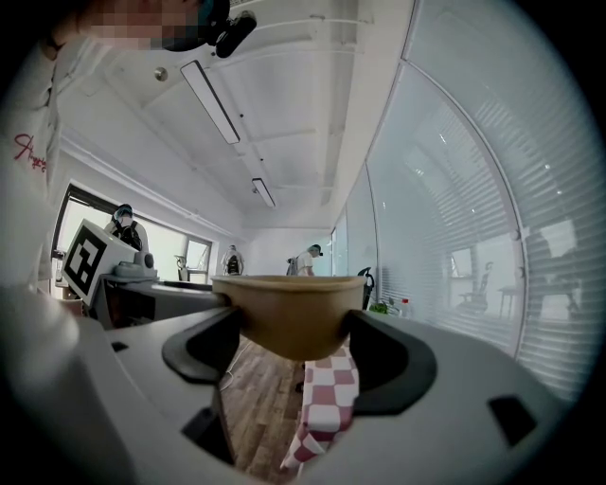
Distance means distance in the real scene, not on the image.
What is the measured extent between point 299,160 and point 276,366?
3628mm

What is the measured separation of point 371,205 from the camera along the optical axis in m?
1.387

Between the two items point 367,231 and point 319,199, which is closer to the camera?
point 367,231

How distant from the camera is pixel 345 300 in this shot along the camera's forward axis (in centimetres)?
7.8

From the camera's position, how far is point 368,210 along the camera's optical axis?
146.2 centimetres

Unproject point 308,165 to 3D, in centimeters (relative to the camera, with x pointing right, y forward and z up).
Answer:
(25.4, 307.1, 177.3)

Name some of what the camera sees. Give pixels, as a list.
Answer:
- checked cloth (328, 398)

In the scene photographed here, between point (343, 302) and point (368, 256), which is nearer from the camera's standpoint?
point (343, 302)

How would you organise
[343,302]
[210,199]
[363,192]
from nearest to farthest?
[343,302] < [363,192] < [210,199]

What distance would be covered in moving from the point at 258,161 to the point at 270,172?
0.577m

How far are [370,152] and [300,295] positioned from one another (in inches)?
68.90

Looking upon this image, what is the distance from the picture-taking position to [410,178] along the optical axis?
72.8 centimetres

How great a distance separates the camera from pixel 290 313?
0.072 meters

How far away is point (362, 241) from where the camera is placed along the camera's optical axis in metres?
1.680

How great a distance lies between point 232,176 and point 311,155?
1.949 meters

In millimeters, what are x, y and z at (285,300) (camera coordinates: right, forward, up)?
(-6, 72, -31)

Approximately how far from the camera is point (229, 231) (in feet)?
11.733

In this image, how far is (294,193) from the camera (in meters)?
4.191
